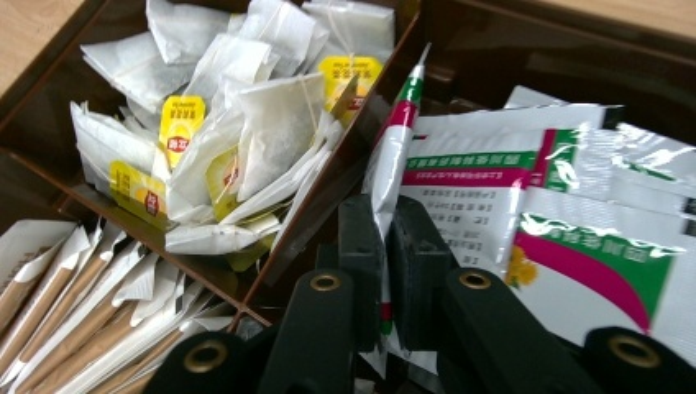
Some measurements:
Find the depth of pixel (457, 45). 14.0 cm
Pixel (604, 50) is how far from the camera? 11.2 cm
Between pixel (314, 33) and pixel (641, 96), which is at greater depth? Pixel (314, 33)
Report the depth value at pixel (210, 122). 12.7 cm
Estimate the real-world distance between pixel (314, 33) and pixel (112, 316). 13.1 cm
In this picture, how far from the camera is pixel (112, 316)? 12.7 cm
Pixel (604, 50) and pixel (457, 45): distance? 4.9 cm
